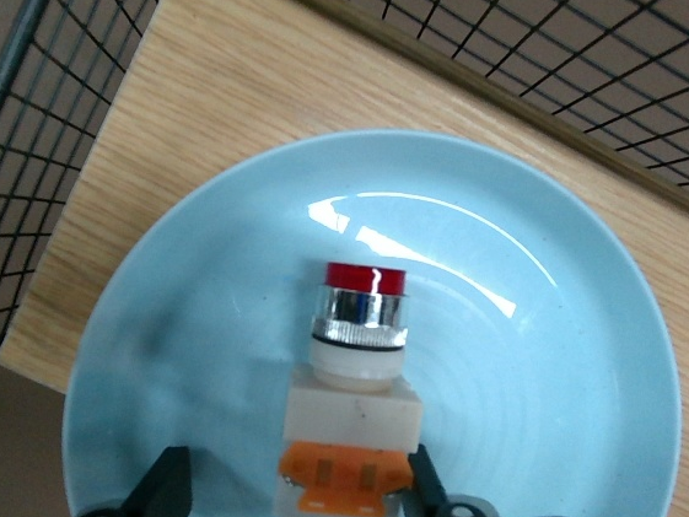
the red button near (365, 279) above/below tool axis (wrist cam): Up 7cm.
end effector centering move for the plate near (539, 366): Right 8cm, up 3cm.
